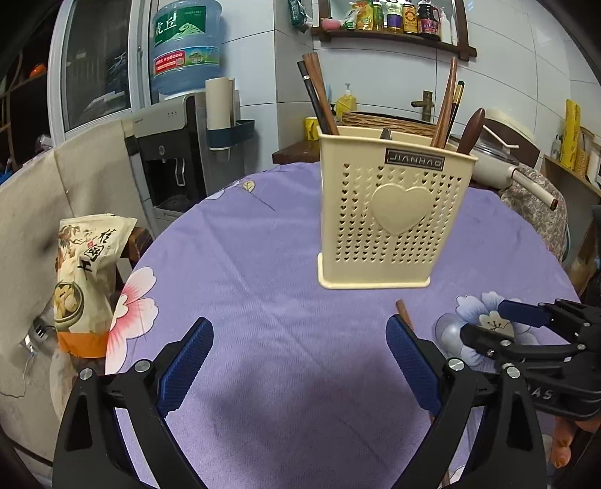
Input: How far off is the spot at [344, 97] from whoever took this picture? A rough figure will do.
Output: I'd estimate 86 cm.
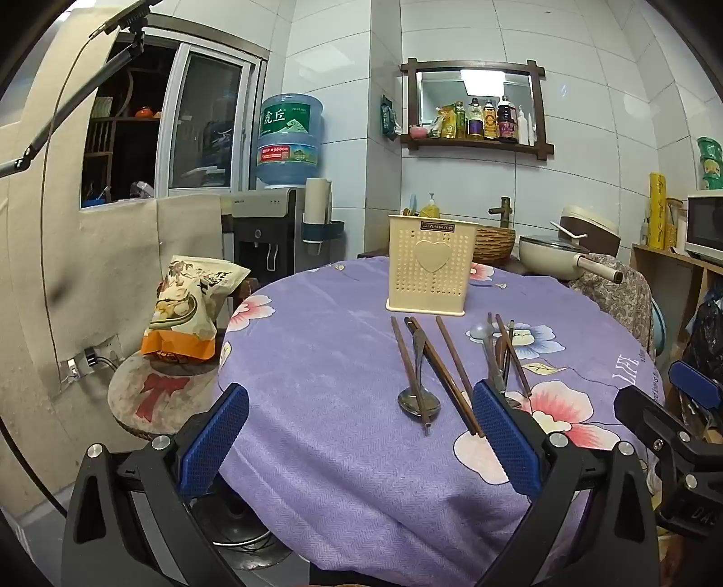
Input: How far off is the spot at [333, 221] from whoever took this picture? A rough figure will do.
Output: I'd estimate 108 cm.
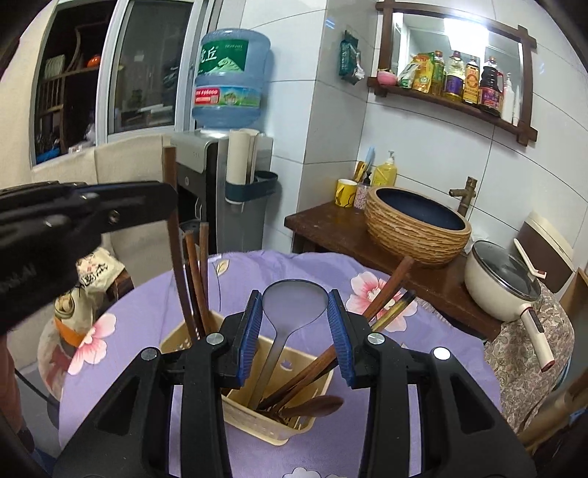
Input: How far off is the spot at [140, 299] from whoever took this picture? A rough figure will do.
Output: I'd estimate 36 cm.
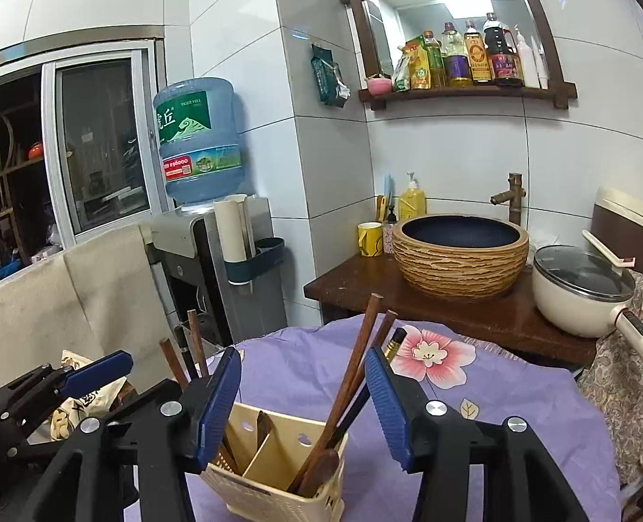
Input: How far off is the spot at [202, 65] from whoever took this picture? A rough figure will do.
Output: I'd estimate 87 cm.
